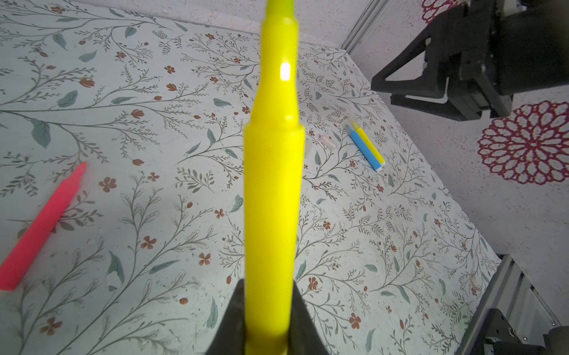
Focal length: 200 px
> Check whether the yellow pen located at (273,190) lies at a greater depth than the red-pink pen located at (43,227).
No
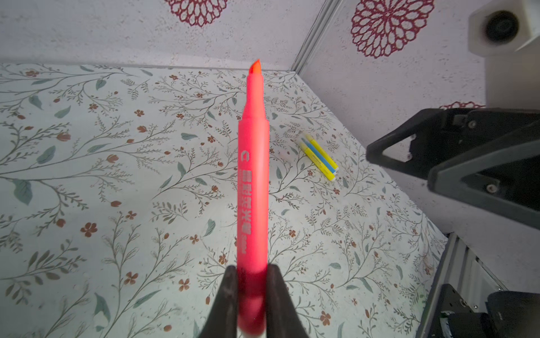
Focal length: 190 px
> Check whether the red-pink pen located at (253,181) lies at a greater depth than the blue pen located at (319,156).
No
